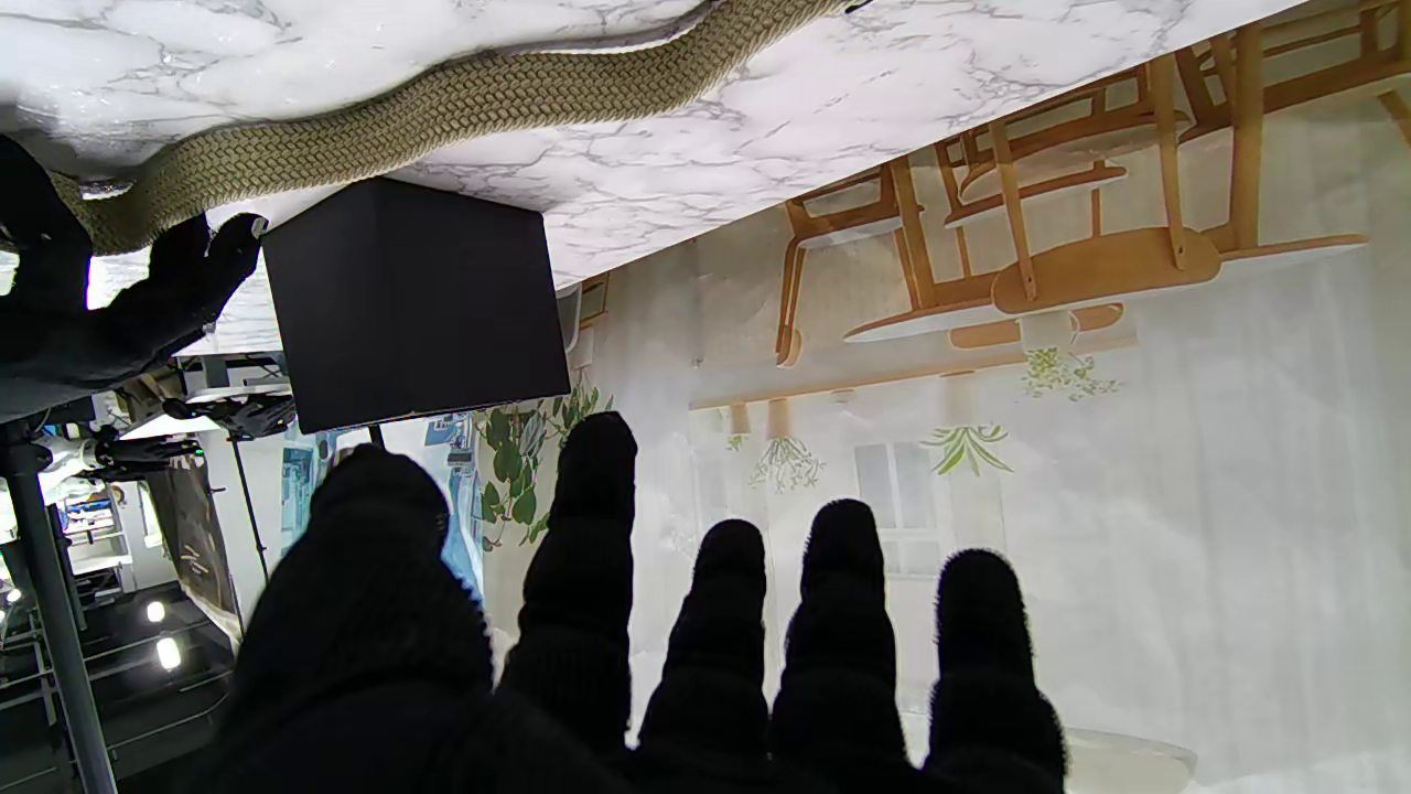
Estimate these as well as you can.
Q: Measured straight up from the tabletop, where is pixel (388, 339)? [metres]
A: about 0.097 m
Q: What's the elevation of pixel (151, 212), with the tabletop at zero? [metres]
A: about 0.025 m
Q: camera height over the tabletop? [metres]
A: about 0.155 m
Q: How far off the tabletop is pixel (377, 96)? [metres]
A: about 0.000 m
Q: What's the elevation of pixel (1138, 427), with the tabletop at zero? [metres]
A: about 0.253 m
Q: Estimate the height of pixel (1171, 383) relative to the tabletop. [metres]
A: about 0.216 m
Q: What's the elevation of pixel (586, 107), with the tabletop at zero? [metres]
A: about 0.020 m
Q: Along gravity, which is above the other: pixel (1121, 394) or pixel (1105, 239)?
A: pixel (1121, 394)
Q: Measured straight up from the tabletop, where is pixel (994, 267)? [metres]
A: about 0.083 m
